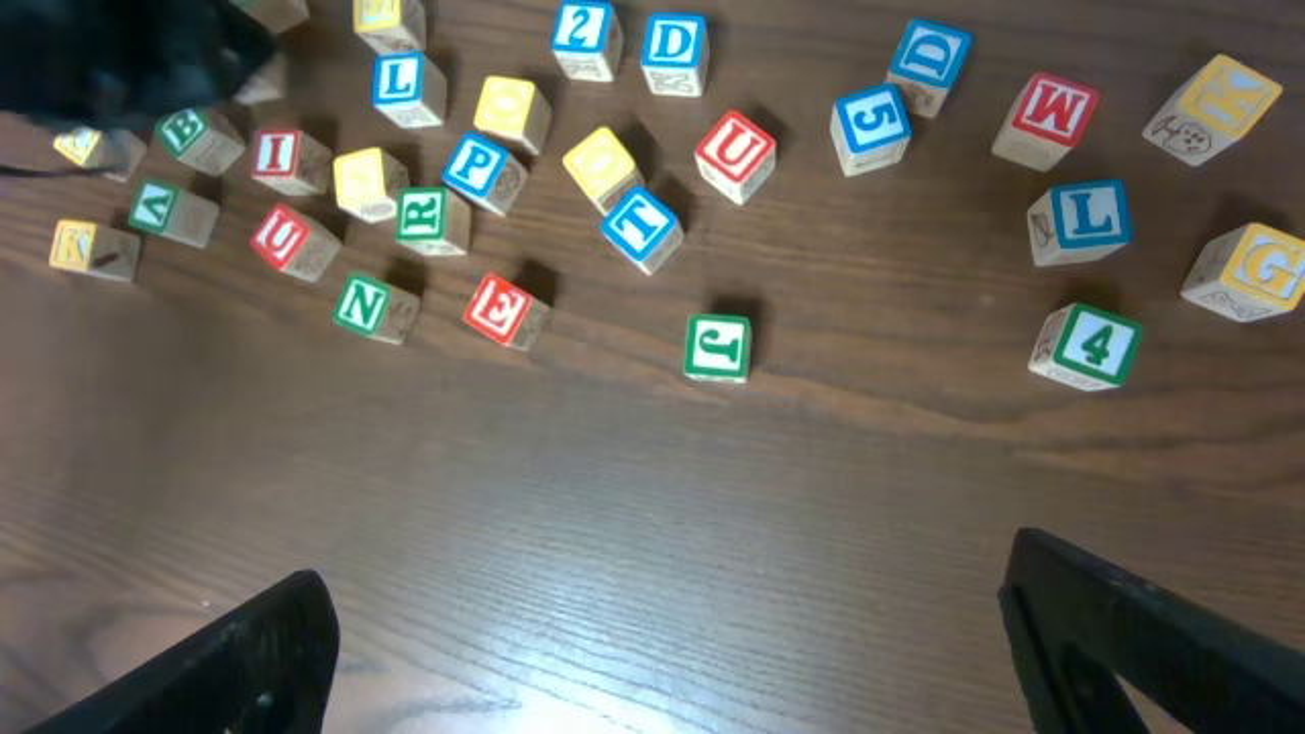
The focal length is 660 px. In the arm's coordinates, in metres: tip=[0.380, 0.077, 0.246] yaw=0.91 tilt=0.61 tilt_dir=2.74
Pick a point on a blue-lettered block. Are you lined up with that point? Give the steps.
Blue-lettered block: pixel (1081, 221)
Where the gripper would land if lowered straight down: (735, 510)
Offset right in the picture ≈ 0.160 m
Offset up in the picture ≈ 0.130 m
Picture right, in the arm's axes = (cos(yaw), sin(yaw)) = (cos(0.91), sin(0.91)) = (0.614, 0.790)
Picture up, in the arm's axes = (-sin(yaw), cos(yaw)) = (-0.790, 0.614)
Move = offset right × picture right + offset up × picture up = 0.160 × (0.614, 0.790) + 0.130 × (-0.790, 0.614) = (-0.004, 0.206) m
New position = tip + move = (0.380, 0.077) + (-0.004, 0.206) = (0.376, 0.283) m
Distance to move = √((-0.004)² + 0.206²) = 0.206 m
Lined up (within 0.02 m)? 0.206 ≥ 0.02, so no
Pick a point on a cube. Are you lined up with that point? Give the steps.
Cube: pixel (1049, 119)
Where the gripper would land if lowered straight down: (735, 510)
Offset right in the picture ≈ 0.150 m
Offset up in the picture ≈ 0.180 m
Picture right, in the arm's axes = (cos(yaw), sin(yaw)) = (cos(0.91), sin(0.91)) = (0.614, 0.790)
Picture up, in the arm's axes = (-sin(yaw), cos(yaw)) = (-0.790, 0.614)
Move = offset right × picture right + offset up × picture up = 0.150 × (0.614, 0.790) + 0.180 × (-0.790, 0.614) = (-0.050, 0.229) m
New position = tip + move = (0.380, 0.077) + (-0.050, 0.229) = (0.330, 0.306) m
Distance to move = √((-0.050)² + 0.229²) = 0.234 m
Lined up (within 0.02 m)? 0.234 ≥ 0.02, so no
